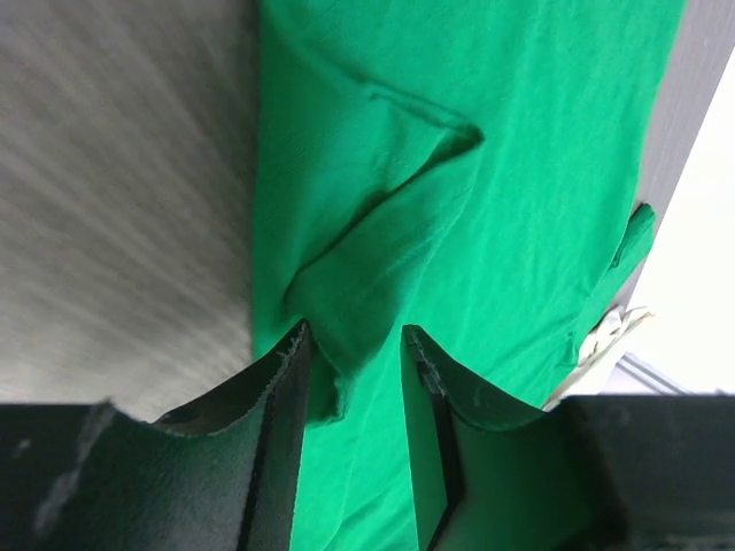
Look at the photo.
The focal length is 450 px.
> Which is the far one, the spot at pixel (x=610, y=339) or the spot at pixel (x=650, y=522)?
the spot at pixel (x=610, y=339)
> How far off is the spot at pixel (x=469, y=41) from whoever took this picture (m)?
~0.149 m
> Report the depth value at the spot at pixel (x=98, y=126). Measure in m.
~0.091 m
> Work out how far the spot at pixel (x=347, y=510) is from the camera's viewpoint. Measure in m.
~0.305 m
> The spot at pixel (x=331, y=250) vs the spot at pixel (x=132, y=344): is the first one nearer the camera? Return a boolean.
false
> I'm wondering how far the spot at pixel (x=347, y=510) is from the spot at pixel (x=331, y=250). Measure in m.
~0.229 m
